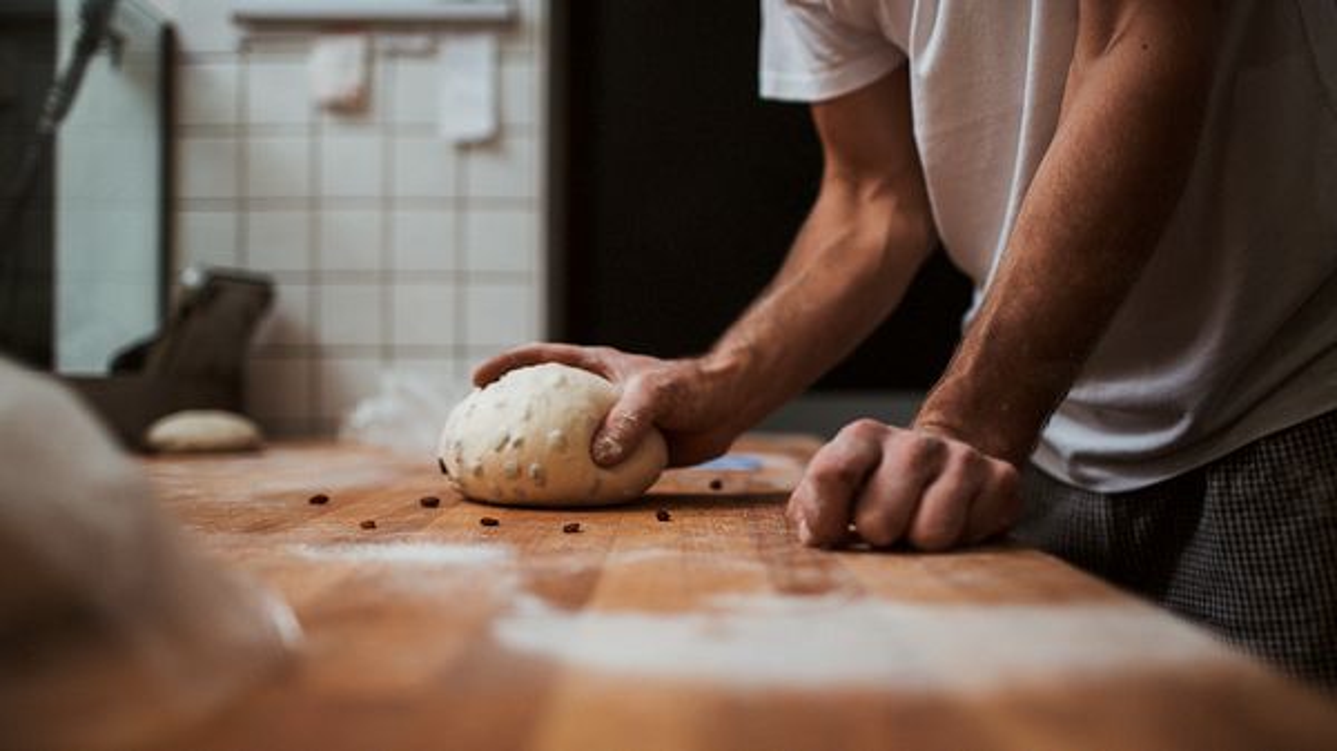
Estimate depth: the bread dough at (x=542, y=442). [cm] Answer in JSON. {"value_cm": 116.4}
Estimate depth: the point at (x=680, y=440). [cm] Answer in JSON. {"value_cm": 128.4}
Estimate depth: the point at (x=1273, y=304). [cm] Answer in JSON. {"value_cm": 118.7}
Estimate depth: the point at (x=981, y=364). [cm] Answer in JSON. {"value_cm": 101.2}
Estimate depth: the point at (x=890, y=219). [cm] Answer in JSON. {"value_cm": 144.3}
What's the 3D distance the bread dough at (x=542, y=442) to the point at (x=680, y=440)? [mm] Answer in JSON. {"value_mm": 152}
